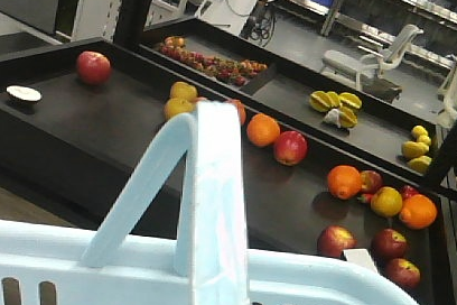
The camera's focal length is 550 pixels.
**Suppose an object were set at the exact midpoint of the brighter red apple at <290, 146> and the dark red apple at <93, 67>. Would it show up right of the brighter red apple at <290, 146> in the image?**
no

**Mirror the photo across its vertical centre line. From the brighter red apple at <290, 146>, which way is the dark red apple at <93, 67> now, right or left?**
right

